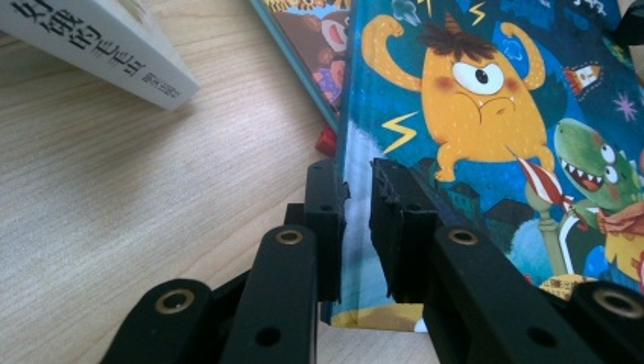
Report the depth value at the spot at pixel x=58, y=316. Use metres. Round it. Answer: 0.11 metres
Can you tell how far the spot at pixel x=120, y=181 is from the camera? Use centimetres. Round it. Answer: 12 centimetres
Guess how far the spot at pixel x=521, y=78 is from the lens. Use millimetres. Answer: 181 millimetres
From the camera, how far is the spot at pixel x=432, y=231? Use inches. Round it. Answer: 3 inches
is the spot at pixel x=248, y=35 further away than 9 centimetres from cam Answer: Yes
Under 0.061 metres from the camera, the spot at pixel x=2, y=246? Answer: No
